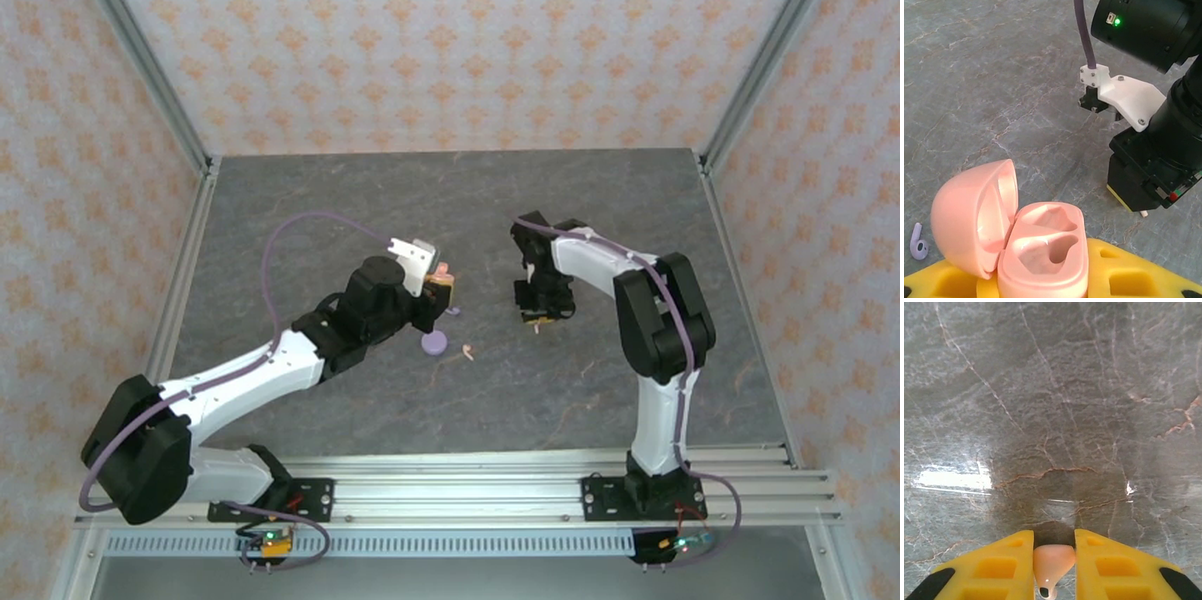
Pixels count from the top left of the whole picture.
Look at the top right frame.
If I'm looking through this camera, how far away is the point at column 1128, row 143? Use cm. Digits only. 23.9
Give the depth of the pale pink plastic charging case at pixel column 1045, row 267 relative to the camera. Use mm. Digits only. 71
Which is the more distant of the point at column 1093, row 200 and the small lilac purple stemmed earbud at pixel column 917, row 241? point at column 1093, row 200
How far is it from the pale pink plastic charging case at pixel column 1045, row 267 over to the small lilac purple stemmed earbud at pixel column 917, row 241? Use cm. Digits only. 21.6
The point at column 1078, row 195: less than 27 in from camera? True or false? true
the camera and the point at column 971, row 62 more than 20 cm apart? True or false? true
